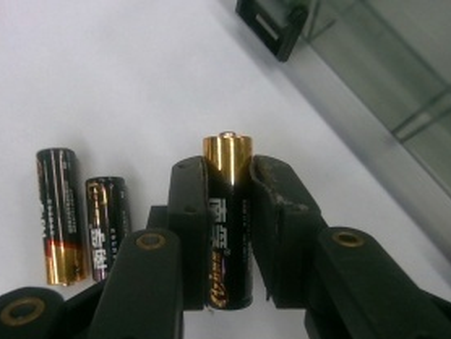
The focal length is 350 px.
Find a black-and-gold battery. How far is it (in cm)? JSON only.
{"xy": [227, 148], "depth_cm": 9.2}
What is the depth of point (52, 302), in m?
0.061
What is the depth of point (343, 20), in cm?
9.6
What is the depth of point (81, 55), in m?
0.143
